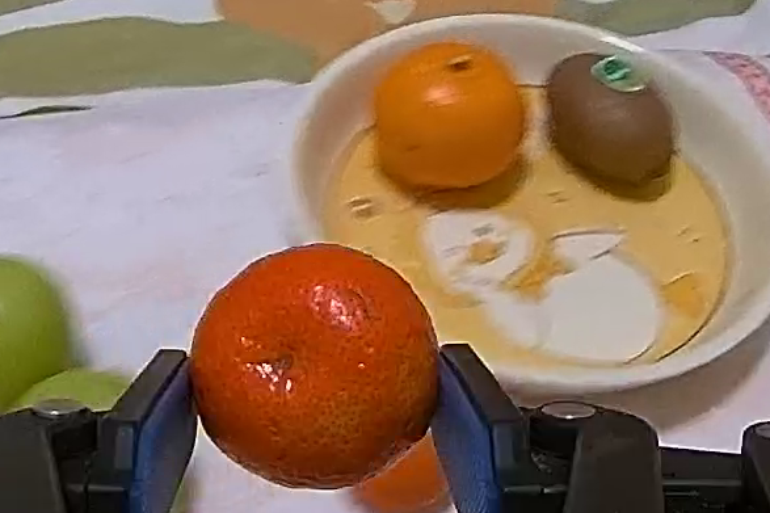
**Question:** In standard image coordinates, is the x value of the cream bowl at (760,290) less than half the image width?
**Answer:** no

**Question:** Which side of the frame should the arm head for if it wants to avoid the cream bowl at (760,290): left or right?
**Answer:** left

